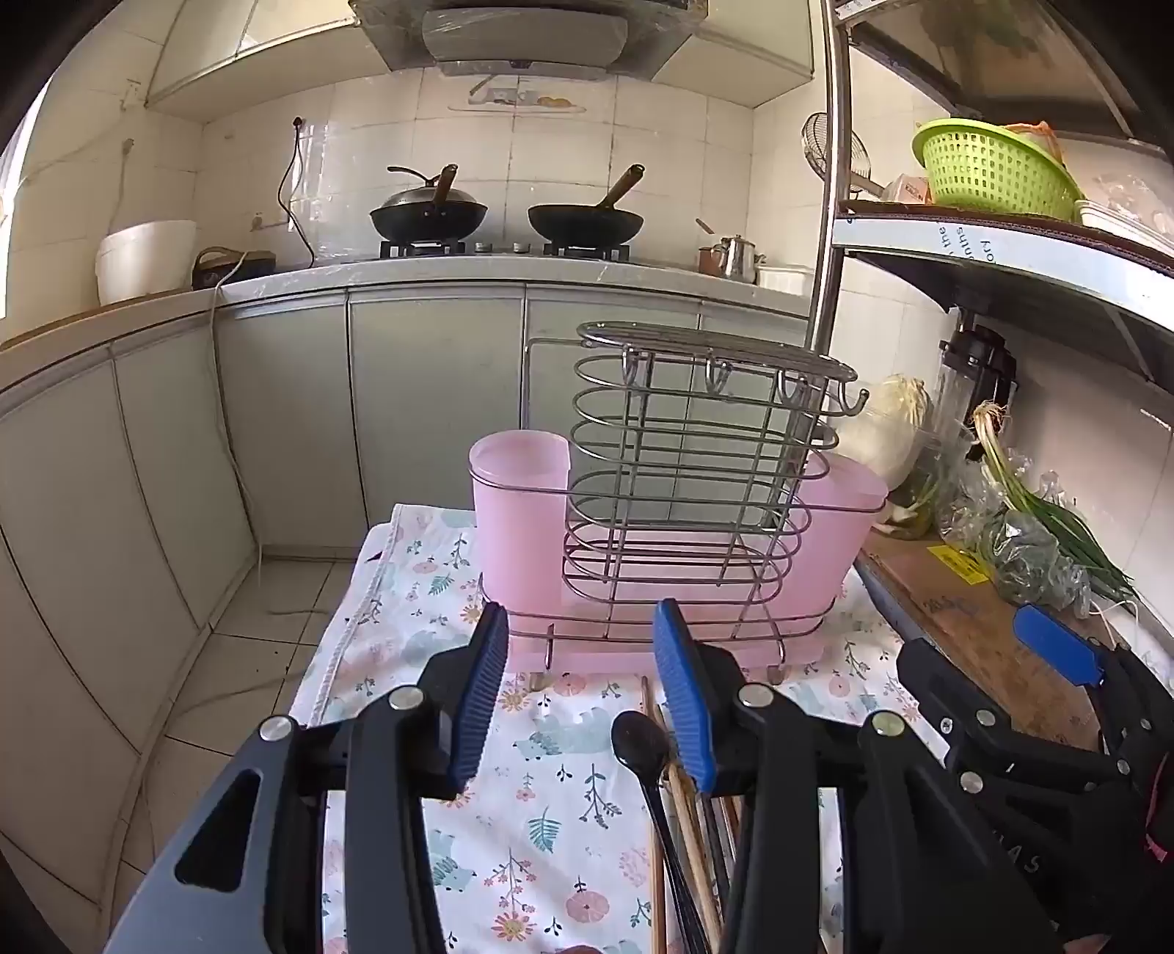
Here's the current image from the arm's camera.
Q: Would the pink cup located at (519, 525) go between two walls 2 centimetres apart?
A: no
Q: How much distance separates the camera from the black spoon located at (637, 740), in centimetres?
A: 25.0 centimetres
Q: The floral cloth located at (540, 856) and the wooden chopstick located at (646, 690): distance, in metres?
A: 0.142 metres
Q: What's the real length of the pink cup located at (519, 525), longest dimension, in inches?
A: 4.7 inches
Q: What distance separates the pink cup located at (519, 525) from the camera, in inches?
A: 10.0 inches
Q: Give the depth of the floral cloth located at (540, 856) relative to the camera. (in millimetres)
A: 193 millimetres
